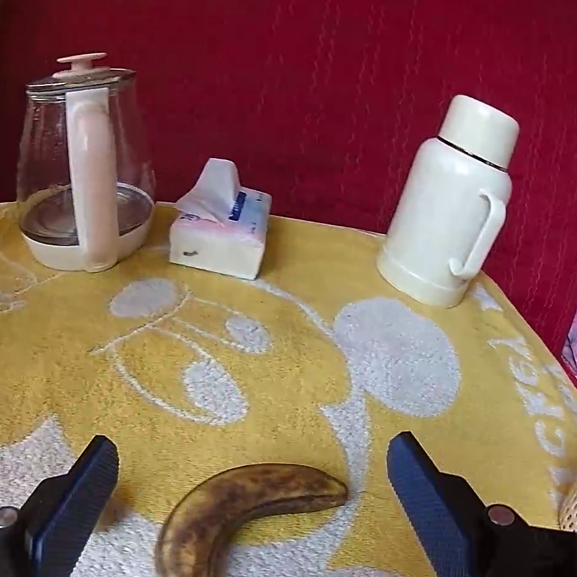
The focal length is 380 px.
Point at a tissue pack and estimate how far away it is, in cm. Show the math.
Pixel: (219, 228)
Opposite edges: (177, 206), (267, 226)
Size in the image = √((267 - 177)² + (226 - 206)²) = 92 px
Actual size ≈ 9.2 cm
Distance from the camera = focal length × actual size / size in the image = 380 × 9.2 / 92 = 38.0 cm
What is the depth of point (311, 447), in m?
0.24
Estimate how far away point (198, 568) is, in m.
0.16
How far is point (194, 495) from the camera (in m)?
0.18
